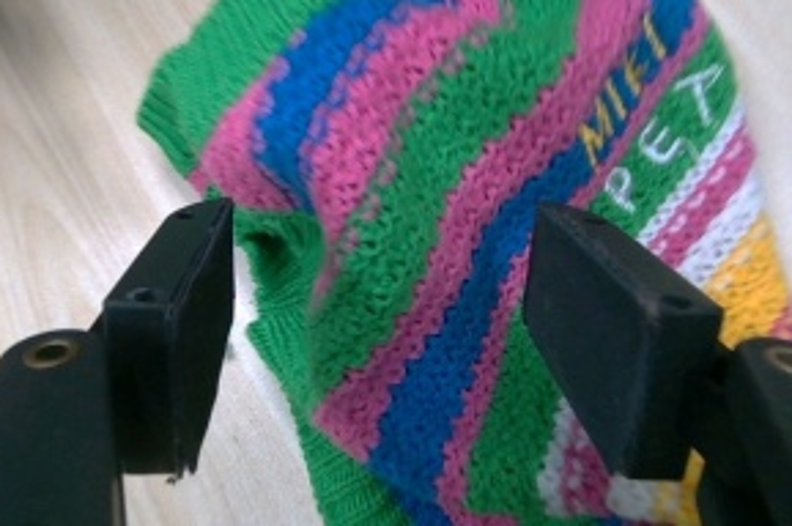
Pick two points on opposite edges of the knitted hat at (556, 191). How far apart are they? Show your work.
Physical size: about 12.9 cm
Endpoints: (251, 334), (738, 107)
Apparent size = sqrt((738 - 251)^2 + (334 - 107)^2) = 537 px
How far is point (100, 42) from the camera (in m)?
0.215
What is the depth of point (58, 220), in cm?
19.5
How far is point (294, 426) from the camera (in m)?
0.151
